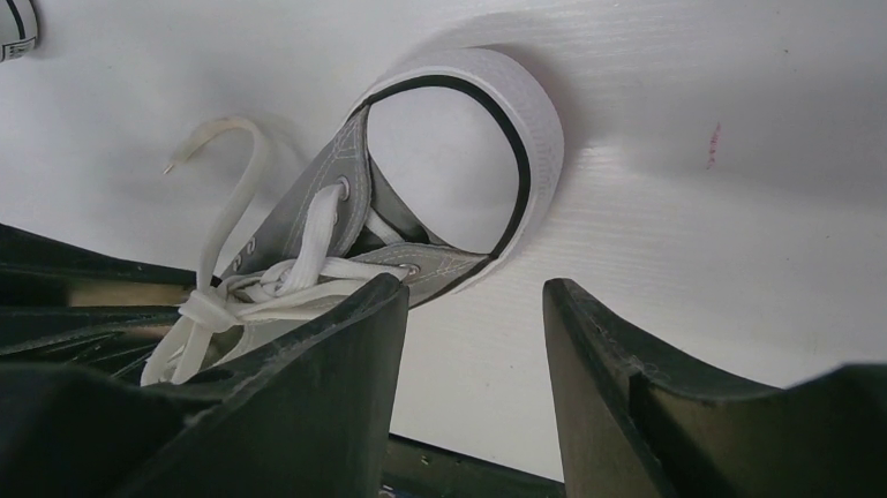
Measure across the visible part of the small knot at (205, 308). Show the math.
Physical span ~ 2.0 cm
Edges: (188, 299), (233, 324)
Span in the image = sqrt((233 - 188)**2 + (324 - 299)**2) = 51 px
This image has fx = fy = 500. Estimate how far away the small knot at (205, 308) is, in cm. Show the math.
Depth = focal length * physical span / span in the image = 500 * 2.0 / 51 = 19.6 cm
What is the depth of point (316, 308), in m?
0.207
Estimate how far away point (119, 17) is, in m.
0.261
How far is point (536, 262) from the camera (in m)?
0.227
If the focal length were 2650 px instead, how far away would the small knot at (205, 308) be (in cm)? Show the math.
Depth = focal length * physical span / span in the image = 2650 * 2.0 / 51 = 103.9 cm
